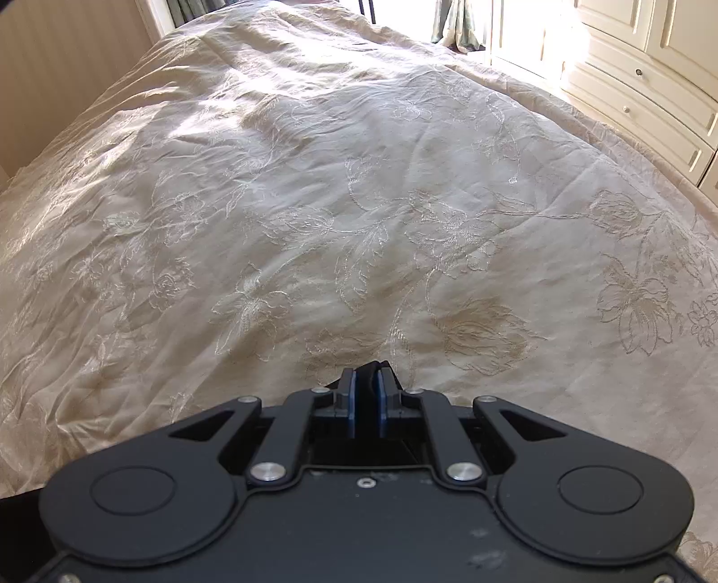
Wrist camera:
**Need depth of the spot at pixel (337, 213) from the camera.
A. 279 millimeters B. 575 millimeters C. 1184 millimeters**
A

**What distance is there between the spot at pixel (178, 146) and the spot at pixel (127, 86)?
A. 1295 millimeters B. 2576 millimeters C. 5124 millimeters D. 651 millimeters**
D

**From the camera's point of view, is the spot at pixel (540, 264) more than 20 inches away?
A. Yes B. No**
B

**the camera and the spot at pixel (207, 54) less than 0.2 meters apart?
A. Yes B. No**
B

